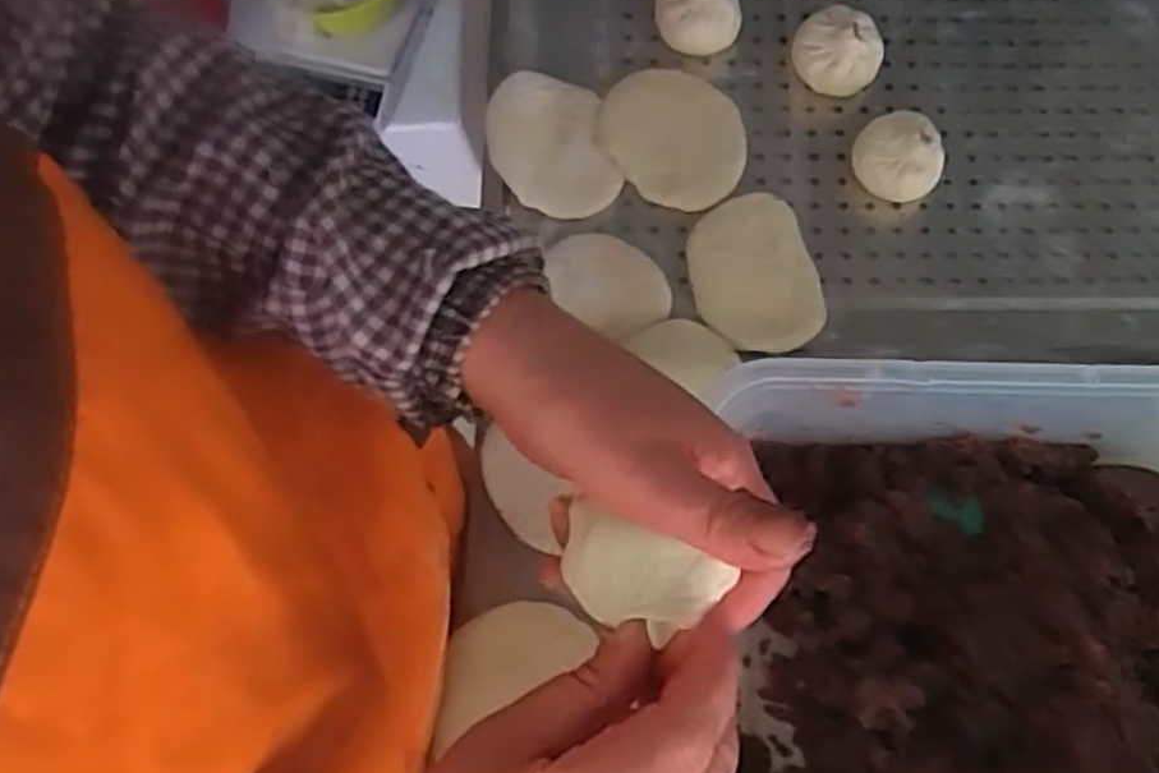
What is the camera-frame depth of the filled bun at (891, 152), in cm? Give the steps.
Edges: (897, 110), (897, 206)
Physical size across the view ~ 6.1 cm
Apparent size = 206 - 110 = 96 px
Focal length ~ 900 px
Depth = focal length * physical size / apparent size = 900 * 6.1 / 96 = 57.2 cm
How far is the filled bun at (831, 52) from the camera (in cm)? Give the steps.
Edges: (838, 4), (838, 100)
Physical size across the view ~ 6.3 cm
Apparent size = 100 - 4 = 96 px
Depth = focal length * physical size / apparent size = 900 * 6.3 / 96 = 59.1 cm
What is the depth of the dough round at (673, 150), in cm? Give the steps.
Edges: (600, 138), (747, 138)
Physical size across the view ~ 9.4 cm
Apparent size = 747 - 600 = 147 px
Depth = focal length * physical size / apparent size = 900 * 9.4 / 147 = 57.6 cm
